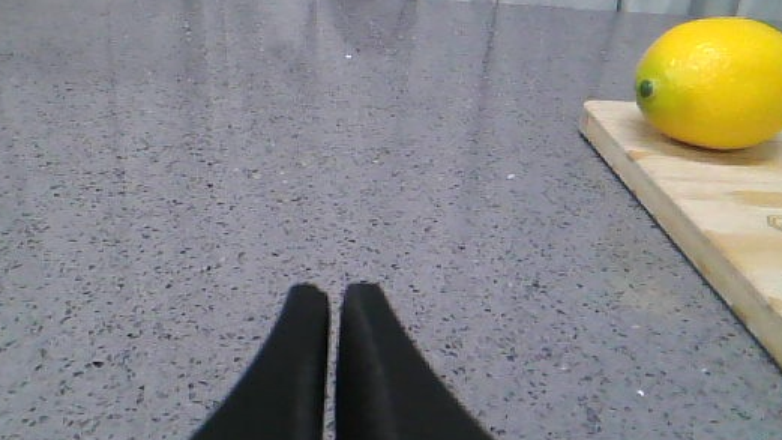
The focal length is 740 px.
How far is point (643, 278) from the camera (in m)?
0.292
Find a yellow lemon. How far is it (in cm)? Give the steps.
Location: (721, 81)
Edges: (721, 18), (721, 149)
Apparent span = 149 − 18 = 131 px
Actual span ≈ 6.4 cm
Depth = focal length × actual span / apparent span = 740 × 6.4 / 131 = 36.2 cm
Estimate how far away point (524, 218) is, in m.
0.330
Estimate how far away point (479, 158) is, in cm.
38.7
